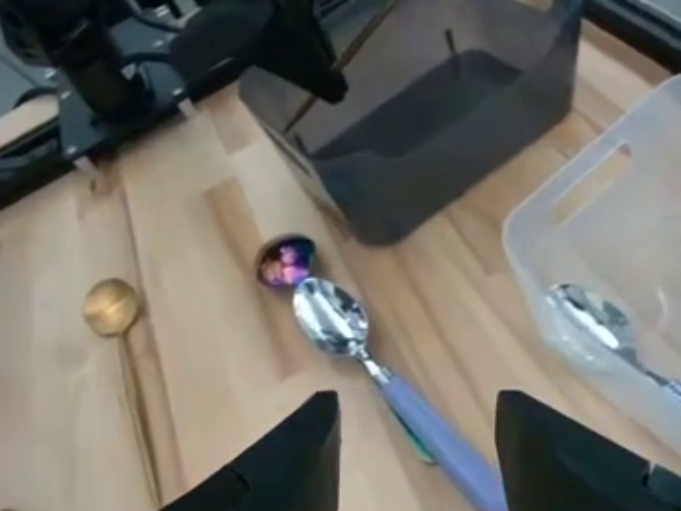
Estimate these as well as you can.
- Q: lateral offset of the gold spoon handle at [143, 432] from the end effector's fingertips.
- 14.9 centimeters to the left
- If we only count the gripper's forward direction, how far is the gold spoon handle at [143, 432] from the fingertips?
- About 21.4 centimeters
